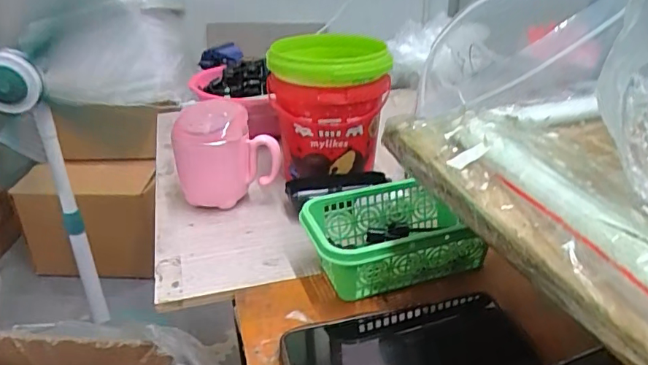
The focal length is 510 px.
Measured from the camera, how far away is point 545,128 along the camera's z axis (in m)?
0.345

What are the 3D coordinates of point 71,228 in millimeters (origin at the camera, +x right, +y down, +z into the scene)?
(-566, 104, 1140)

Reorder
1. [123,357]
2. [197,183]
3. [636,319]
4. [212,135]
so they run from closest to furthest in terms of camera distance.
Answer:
1. [636,319]
2. [212,135]
3. [197,183]
4. [123,357]

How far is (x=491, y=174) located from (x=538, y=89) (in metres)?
0.180

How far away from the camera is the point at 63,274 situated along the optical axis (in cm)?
163.3

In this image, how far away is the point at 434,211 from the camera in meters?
0.483

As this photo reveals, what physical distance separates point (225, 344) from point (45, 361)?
604 millimetres

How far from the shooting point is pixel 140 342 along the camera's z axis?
72.7 centimetres

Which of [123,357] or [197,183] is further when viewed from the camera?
[123,357]

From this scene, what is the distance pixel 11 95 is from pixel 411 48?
70.9cm

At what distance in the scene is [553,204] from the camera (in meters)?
0.245

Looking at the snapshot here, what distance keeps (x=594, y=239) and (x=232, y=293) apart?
297 mm

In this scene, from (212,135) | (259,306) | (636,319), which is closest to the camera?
(636,319)

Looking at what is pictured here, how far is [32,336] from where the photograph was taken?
0.753 metres

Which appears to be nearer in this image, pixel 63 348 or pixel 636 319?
pixel 636 319

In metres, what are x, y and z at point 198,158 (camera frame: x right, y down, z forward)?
(-0.135, -0.026, 0.546)

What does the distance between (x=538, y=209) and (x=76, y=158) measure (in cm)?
157.1

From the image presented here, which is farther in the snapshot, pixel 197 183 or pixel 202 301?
pixel 197 183

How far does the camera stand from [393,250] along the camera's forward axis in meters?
0.383

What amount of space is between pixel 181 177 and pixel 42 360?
0.401m

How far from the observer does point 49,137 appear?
100.9cm

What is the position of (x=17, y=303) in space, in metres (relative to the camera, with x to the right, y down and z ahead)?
(-0.928, 0.365, 1.534)

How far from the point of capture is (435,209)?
483mm
